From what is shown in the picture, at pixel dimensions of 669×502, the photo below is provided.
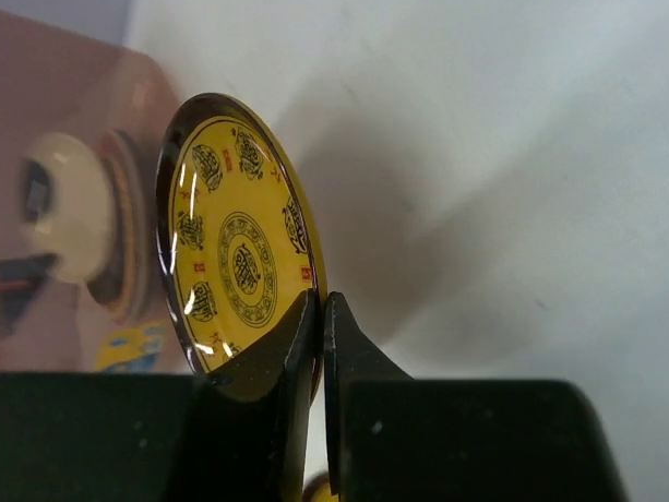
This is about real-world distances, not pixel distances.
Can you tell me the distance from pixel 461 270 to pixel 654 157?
79mm

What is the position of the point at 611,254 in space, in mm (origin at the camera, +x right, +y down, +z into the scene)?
(91, 1, 137)

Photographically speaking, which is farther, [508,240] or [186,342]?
[186,342]

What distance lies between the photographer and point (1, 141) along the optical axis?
0.266 m

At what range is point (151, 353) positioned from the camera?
362mm

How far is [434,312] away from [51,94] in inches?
12.17

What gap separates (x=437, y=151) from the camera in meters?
0.187

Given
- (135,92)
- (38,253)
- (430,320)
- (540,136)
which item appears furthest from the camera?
(135,92)

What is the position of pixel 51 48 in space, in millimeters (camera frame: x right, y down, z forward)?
(-216, -155, 328)

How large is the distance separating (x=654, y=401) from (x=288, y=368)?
0.122 meters

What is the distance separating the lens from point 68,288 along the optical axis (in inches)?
11.14

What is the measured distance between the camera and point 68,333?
29.5cm

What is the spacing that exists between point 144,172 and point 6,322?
14.0 centimetres

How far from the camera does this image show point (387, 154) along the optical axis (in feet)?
0.685

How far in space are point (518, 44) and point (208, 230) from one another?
160 millimetres

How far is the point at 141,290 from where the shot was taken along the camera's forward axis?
0.325 m

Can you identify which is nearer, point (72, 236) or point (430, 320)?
point (430, 320)

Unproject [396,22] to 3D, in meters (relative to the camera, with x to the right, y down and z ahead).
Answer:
(0.029, -0.107, 0.199)

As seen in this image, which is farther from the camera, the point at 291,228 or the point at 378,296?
the point at 378,296

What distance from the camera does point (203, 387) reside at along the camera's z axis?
35 mm

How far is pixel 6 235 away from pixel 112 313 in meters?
0.090

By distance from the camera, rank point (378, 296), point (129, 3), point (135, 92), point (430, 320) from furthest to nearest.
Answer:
point (129, 3), point (135, 92), point (378, 296), point (430, 320)

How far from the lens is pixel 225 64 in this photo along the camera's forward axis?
1.078ft
